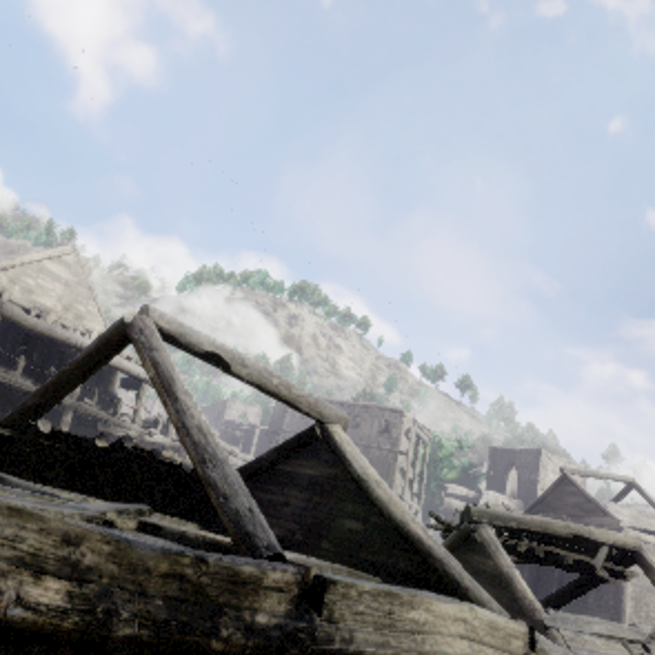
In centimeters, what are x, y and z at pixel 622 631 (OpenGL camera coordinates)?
(644, -654, -1747)

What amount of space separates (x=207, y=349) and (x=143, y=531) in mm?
4057

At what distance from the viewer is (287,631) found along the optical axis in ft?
24.2

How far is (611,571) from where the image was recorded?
65.4ft

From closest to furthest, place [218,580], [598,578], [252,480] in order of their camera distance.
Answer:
[218,580]
[252,480]
[598,578]

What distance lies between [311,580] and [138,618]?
2.40m

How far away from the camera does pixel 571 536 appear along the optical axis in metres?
20.2

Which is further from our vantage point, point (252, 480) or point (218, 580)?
point (252, 480)

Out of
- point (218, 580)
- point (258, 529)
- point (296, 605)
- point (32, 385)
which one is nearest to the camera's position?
point (218, 580)

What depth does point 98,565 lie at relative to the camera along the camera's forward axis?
5.96 metres

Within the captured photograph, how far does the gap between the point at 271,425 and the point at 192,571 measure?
5229 centimetres

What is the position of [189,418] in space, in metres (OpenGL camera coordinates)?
(-1.88, -1.15, -9.66)

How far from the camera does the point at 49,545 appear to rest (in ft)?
18.5

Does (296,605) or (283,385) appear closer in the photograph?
(296,605)

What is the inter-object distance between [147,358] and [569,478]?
4095 centimetres

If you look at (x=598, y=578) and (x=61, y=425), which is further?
(x=61, y=425)

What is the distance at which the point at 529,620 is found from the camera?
17153 millimetres

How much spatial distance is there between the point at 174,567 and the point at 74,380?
6.66m

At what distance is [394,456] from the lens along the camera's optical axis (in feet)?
171

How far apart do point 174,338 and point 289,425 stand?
43.8 m

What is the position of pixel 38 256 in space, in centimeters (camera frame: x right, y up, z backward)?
(-1194, 300, -2833)

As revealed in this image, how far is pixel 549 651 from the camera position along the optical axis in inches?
436

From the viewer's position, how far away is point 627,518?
143 ft
